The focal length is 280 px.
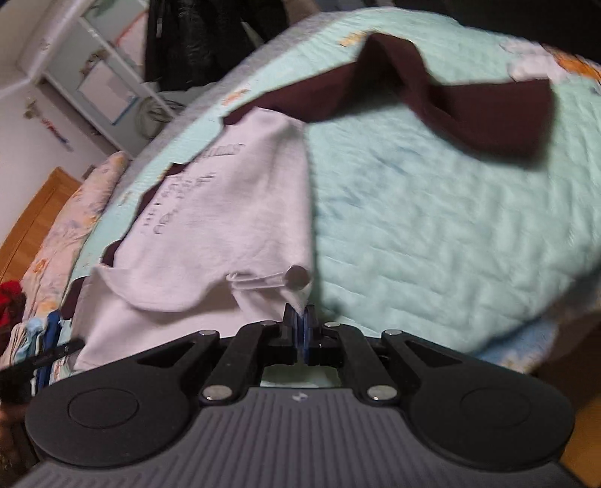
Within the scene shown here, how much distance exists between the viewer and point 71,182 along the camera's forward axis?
1.67 m

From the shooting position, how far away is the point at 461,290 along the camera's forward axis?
142mm

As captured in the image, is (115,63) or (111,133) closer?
(115,63)

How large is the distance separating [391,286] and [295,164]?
0.17 m

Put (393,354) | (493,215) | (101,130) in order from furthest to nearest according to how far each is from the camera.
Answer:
(101,130) → (493,215) → (393,354)

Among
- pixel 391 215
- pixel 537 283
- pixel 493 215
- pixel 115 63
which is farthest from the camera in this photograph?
pixel 115 63

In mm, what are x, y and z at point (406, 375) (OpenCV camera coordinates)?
(28, 35, 66)

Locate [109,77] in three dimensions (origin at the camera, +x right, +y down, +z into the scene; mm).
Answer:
(-1839, -1605, 1857)

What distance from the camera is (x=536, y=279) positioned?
0.394 ft

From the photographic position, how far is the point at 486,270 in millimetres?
138

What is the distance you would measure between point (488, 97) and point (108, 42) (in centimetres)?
298.0

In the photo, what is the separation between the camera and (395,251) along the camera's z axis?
0.18 m

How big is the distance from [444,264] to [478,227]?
0.03 m

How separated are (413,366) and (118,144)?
10.496 feet

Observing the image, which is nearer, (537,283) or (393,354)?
(393,354)

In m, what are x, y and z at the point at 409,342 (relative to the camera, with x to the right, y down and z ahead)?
(0.036, 0.032, 0.084)

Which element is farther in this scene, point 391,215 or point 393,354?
point 391,215

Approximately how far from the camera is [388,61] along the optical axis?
0.755 ft

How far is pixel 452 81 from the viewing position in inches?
9.38

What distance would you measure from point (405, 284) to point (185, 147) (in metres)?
0.80

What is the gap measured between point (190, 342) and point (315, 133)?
0.29m

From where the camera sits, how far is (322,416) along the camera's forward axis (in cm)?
5.0

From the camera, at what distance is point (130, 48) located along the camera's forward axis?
1.73m
